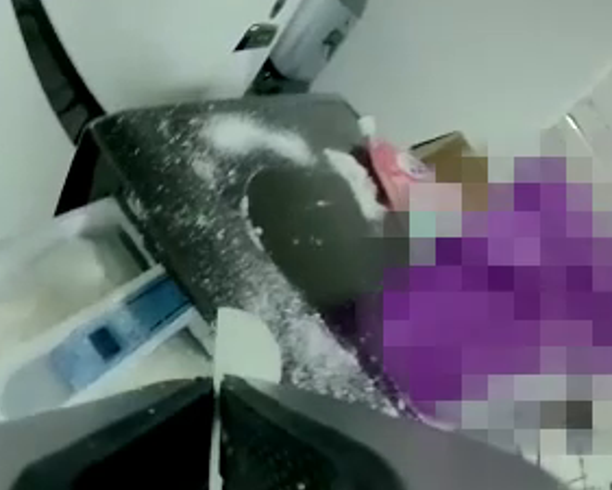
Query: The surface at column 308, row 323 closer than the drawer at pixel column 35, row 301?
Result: No.
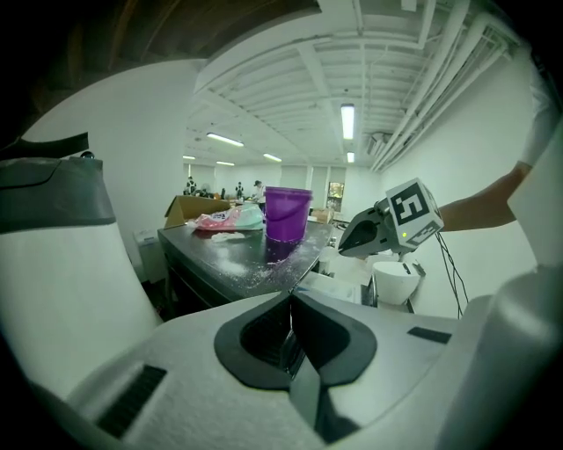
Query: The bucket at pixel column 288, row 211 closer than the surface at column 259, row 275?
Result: No.
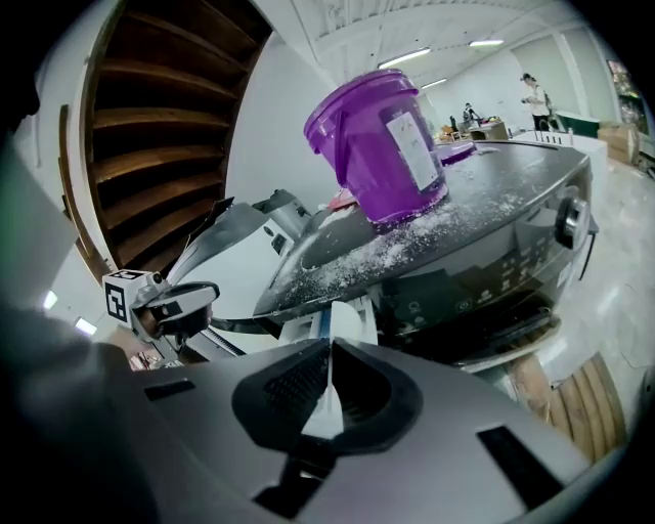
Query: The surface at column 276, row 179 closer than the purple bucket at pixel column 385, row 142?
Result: No.
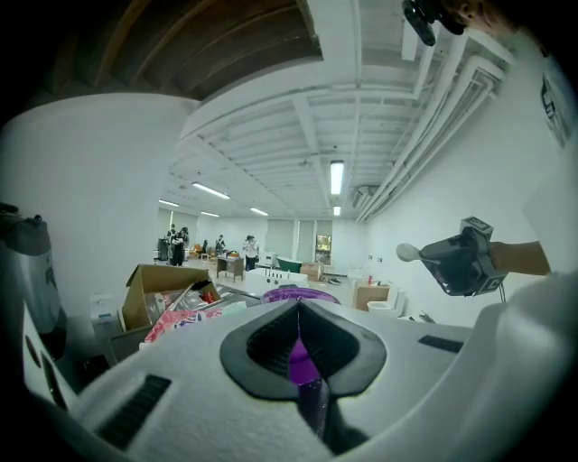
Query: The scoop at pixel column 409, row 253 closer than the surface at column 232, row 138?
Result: Yes.
